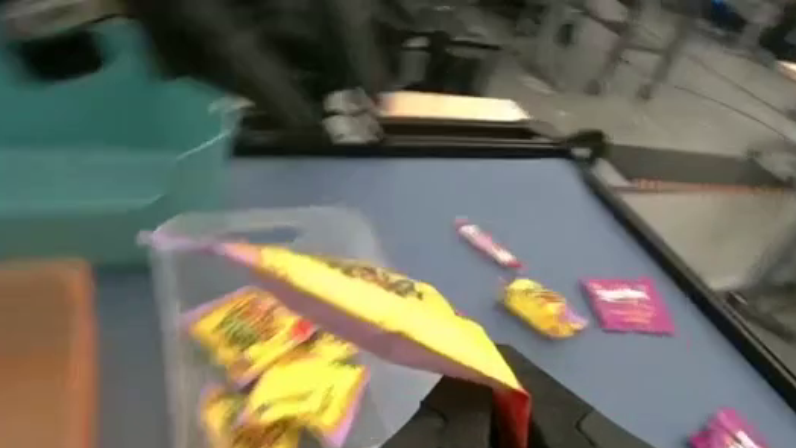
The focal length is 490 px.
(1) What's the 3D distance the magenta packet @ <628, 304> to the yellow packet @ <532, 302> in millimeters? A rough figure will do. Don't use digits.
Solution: one hundred twenty-five millimetres
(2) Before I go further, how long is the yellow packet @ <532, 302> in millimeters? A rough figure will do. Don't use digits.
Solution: seventy-three millimetres
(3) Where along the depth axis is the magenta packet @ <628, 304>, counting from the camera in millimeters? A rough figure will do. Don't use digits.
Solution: five hundred four millimetres
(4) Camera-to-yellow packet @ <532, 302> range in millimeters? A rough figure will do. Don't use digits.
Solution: four hundred forty-three millimetres
